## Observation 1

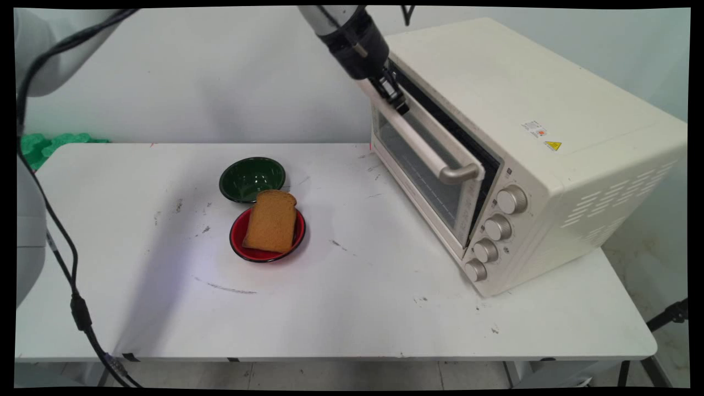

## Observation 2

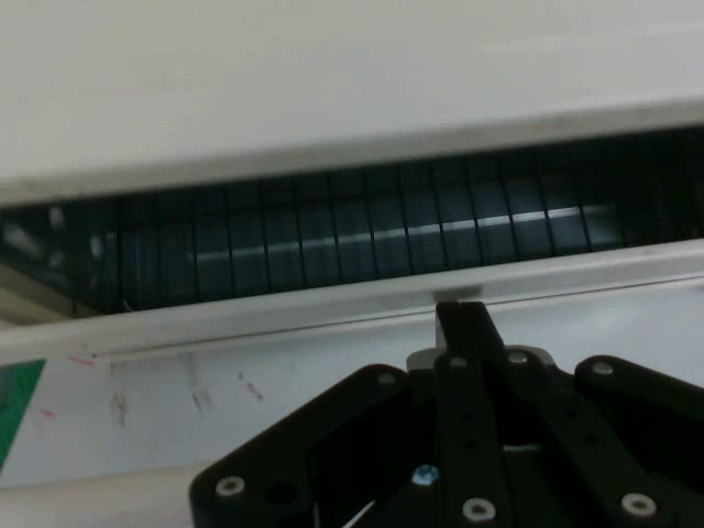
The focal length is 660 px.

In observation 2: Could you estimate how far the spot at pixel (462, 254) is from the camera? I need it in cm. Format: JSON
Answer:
{"estimate_cm": 47.6}
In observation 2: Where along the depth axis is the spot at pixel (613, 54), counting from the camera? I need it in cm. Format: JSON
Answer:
{"estimate_cm": 19.7}
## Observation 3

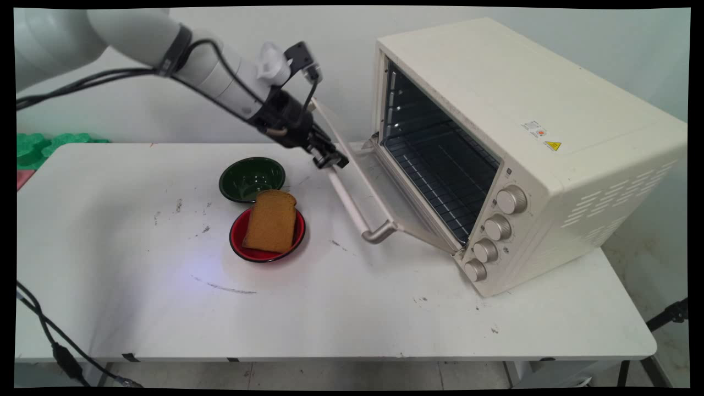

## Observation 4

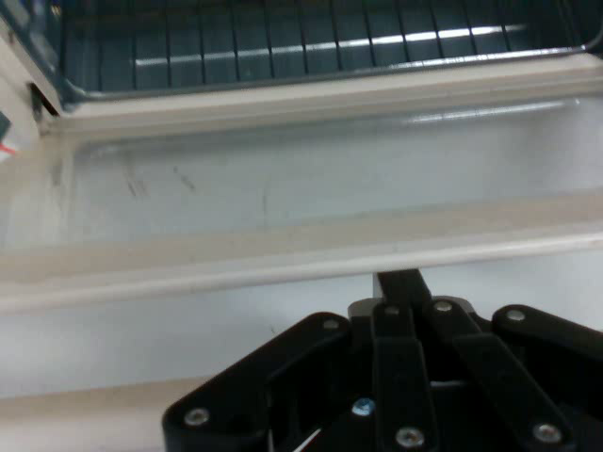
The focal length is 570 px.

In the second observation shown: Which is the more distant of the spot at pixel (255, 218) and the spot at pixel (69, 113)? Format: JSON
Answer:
{"estimate": "spot at pixel (255, 218)"}
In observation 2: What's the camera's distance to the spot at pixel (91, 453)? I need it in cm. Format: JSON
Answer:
{"estimate_cm": 45.5}
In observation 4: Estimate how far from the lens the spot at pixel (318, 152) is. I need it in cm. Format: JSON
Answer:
{"estimate_cm": 40.8}
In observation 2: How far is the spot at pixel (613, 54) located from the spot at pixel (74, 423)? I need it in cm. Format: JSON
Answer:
{"estimate_cm": 41.7}
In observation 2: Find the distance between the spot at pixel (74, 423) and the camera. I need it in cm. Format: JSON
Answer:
{"estimate_cm": 46.5}
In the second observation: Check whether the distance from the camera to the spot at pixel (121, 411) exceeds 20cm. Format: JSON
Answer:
{"estimate": true}
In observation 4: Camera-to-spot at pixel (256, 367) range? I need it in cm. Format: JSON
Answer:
{"estimate_cm": 12.5}
